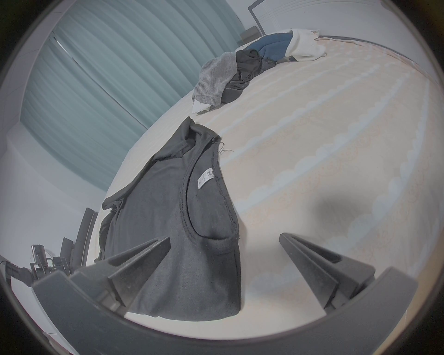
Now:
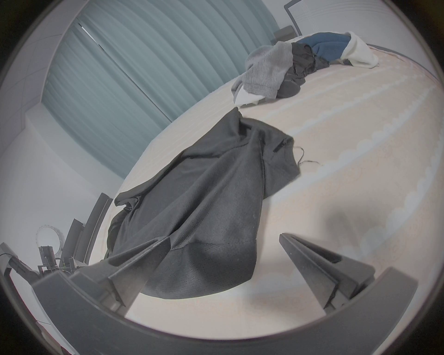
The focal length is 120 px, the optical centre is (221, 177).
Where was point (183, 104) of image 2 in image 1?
[157, 111]
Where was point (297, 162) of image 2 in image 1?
[219, 152]
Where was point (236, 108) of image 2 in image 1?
[188, 117]
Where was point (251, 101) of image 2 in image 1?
[204, 108]
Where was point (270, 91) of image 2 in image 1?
[214, 100]
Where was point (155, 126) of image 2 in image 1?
[133, 134]
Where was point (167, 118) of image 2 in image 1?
[143, 126]
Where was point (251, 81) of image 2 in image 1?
[200, 93]
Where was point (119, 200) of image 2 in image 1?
[106, 204]
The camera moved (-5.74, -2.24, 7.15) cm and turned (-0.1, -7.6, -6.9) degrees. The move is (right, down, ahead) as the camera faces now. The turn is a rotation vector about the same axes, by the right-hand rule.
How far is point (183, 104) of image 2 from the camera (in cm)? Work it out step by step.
Same point in image 1: (157, 111)
Lens distortion: too large to triangulate
Depth: about 124.7 cm
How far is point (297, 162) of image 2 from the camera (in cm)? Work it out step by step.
Same point in image 1: (219, 152)
Lens distortion: too large to triangulate
Depth: about 11.7 cm
